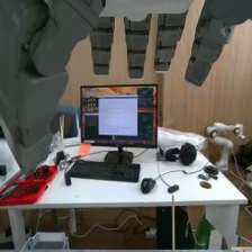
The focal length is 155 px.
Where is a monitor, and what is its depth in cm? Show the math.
Position in the image: (119, 115)
Edge pixels: (81, 123), (157, 123)
Apparent span = 157 - 81 = 76 px
Physical span: about 52.4 cm
Distance from the camera = focal length * physical span / apparent span = 155 * 52.4 / 76 = 106.9 cm
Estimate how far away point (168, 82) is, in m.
2.397
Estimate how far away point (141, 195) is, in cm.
76.5
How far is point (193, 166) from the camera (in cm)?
99.2
